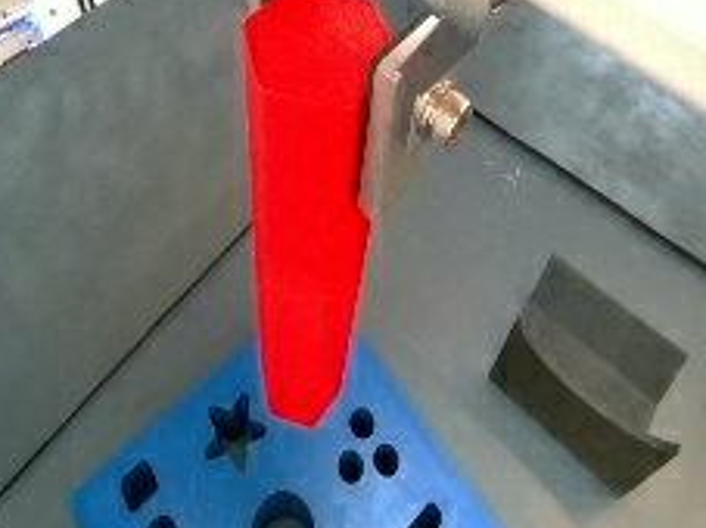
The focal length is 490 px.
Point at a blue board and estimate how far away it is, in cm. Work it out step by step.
Pixel: (384, 526)
Endpoints: (88, 482), (464, 482)
Size in the image = 464 − 88 = 376 px
Actual size ≈ 26.7 cm
Depth = focal length × actual size / size in the image = 490 × 26.7 / 376 = 34.8 cm
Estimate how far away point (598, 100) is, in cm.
52.9
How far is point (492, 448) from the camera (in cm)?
40.5
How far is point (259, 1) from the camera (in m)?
0.134
